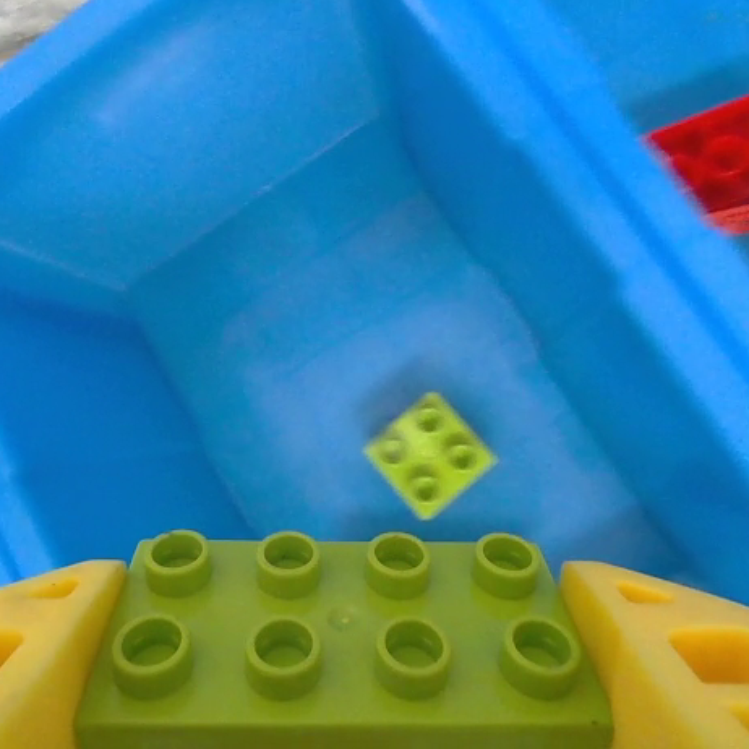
1. how wide would u say the small square lime brick located at [428, 453] is
Answer in meters. No need to be exact. Use a full sentence.
The span of the small square lime brick located at [428, 453] from edge to edge is 0.03 m.
2. From the small square lime brick located at [428, 453], how far is the lime green two-by-four studded brick located at [344, 620]? Answer in meters. No need to be exact. Use a full sentence.
A string stretched from the small square lime brick located at [428, 453] to the lime green two-by-four studded brick located at [344, 620] would measure 0.14 m.
3. Quick one: depth of the lime green two-by-four studded brick located at [344, 620]? Answer in meters. No need to be exact. Use a full sentence.
In camera coordinates, the lime green two-by-four studded brick located at [344, 620] has a depth of 0.08 m.
